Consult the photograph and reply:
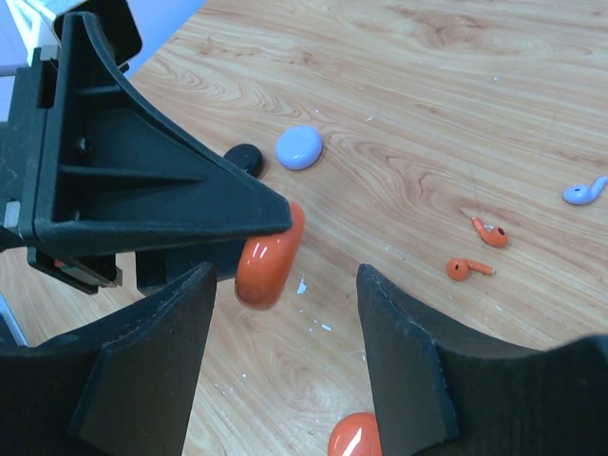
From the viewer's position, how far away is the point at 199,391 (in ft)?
1.013

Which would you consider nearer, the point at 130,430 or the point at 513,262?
the point at 130,430

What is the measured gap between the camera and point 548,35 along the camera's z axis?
14.26 inches

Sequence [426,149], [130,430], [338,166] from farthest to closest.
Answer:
[338,166]
[426,149]
[130,430]

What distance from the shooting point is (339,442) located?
241 millimetres

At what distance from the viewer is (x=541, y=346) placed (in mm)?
245

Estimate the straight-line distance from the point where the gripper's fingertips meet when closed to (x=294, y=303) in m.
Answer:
0.176

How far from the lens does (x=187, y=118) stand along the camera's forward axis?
1.624ft

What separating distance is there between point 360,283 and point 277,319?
0.622 feet

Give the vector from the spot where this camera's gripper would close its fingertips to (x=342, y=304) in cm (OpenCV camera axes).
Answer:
(4.0, 4.5, 15.4)

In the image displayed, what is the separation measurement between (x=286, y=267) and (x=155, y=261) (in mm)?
81

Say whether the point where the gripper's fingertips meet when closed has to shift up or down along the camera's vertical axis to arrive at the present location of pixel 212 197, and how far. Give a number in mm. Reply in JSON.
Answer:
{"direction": "up", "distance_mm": 30}

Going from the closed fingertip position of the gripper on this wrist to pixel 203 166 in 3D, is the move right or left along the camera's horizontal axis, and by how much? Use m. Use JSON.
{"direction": "left", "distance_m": 0.031}

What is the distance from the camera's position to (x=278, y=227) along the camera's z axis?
13.6 centimetres

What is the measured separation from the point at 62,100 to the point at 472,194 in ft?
0.962

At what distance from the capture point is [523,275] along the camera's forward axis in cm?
26.8

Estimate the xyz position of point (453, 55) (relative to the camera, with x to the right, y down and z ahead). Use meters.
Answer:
(0.163, -0.182, 0.392)

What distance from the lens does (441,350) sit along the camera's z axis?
0.066m

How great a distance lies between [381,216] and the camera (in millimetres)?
330

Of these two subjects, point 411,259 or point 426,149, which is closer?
point 411,259

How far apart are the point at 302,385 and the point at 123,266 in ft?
0.799

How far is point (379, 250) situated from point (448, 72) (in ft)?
0.693

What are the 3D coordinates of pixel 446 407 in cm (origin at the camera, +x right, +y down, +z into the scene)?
(2.4, 3.0, 6.1)

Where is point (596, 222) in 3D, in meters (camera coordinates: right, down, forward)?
(0.217, -0.002, 0.269)

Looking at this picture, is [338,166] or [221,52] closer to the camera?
[338,166]

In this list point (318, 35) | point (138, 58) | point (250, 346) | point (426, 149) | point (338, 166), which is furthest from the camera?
point (138, 58)

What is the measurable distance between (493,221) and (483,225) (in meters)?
0.010
